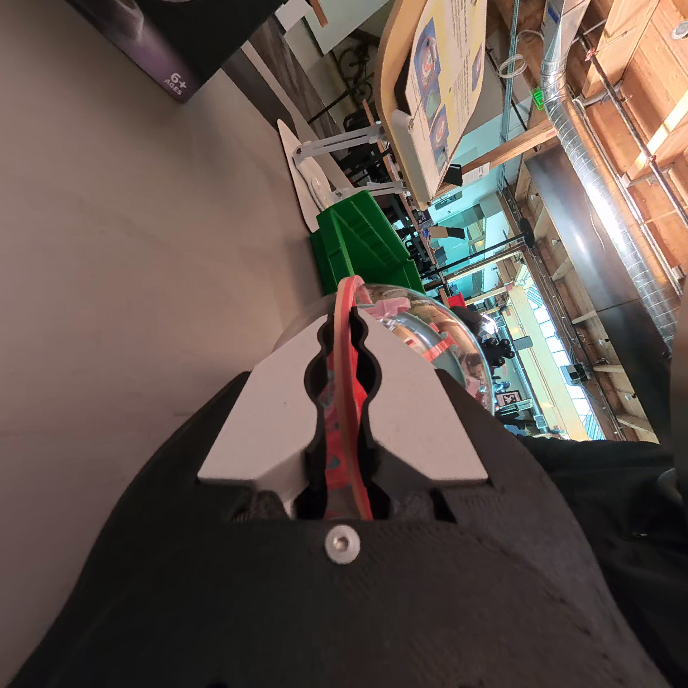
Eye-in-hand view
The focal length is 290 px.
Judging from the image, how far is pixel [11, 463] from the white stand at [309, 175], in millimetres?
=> I'd say 515 mm.
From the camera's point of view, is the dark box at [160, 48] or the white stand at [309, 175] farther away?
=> The white stand.
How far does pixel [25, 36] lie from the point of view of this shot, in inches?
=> Looks like 6.2 in.
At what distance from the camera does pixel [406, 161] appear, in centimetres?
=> 42.4 cm, roughly.
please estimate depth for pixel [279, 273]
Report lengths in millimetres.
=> Approximately 311 mm.
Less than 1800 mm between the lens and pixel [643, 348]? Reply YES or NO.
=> NO
